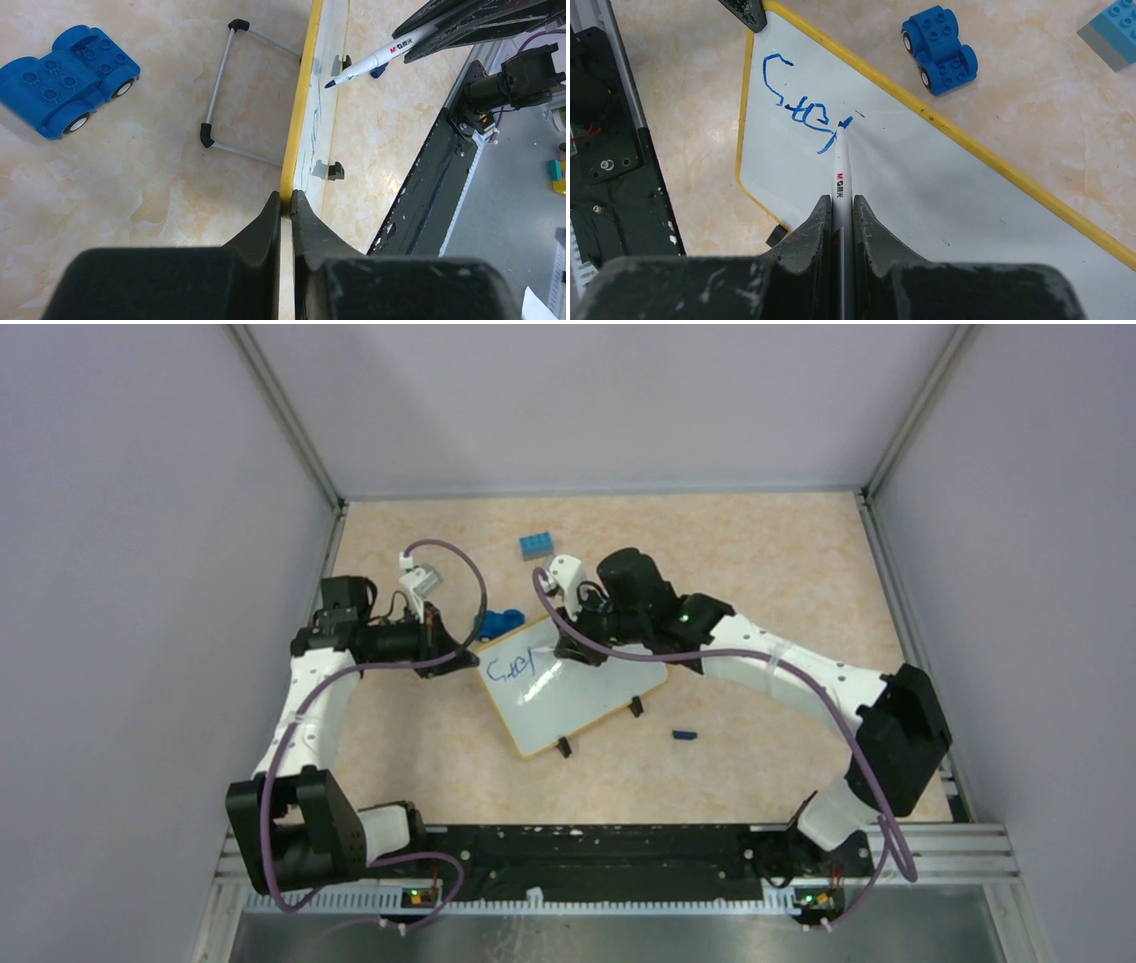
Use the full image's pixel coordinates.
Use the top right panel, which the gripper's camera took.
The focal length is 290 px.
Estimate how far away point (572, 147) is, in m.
0.358
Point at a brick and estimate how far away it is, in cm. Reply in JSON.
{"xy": [1114, 33], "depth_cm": 30.3}
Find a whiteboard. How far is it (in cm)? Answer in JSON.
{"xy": [943, 193], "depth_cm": 17.4}
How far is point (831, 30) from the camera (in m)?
0.358
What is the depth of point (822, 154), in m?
0.216
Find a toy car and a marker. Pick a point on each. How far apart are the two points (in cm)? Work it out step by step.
Toy car: pixel (940, 48), depth: about 31.0 cm
Marker: pixel (840, 174), depth: about 14.7 cm
Gap across the image: about 16.4 cm
Depth gap = 31.0 - 14.7 = 16.3 cm
Total distance = sqrt(gap across the image^2 + depth gap^2) = sqrt(16.4^2 + 16.3^2) = 23.1 cm
